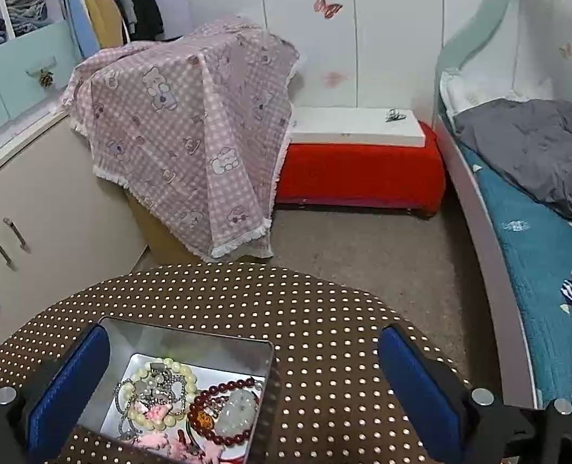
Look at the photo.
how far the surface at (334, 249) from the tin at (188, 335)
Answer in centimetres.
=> 115.1
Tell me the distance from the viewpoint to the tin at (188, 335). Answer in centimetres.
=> 22.3
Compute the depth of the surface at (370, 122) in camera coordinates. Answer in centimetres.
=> 133.7
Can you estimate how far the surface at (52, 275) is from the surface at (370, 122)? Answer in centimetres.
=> 131.5
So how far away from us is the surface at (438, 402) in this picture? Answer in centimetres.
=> 7.2
